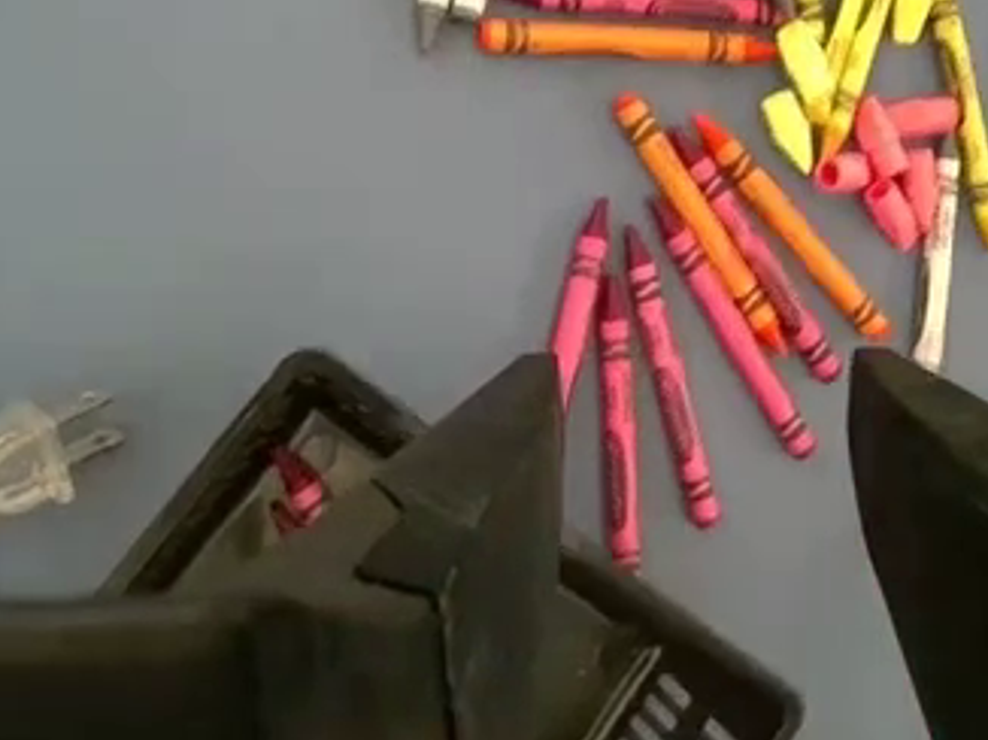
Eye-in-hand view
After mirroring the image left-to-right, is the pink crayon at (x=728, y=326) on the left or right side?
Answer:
left
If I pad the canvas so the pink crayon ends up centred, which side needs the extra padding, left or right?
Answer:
right
